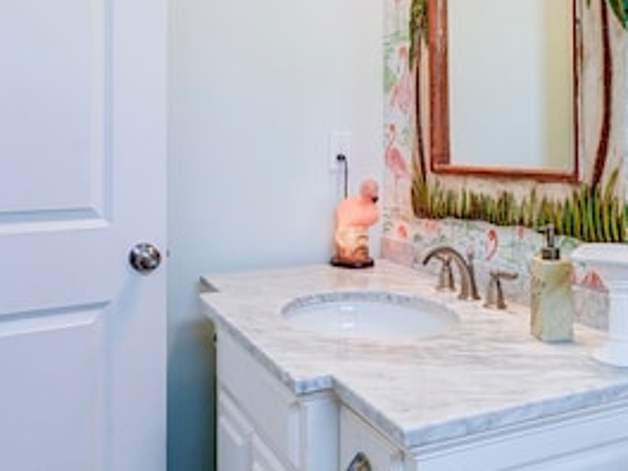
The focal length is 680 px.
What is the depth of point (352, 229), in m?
1.795
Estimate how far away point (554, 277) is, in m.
1.148
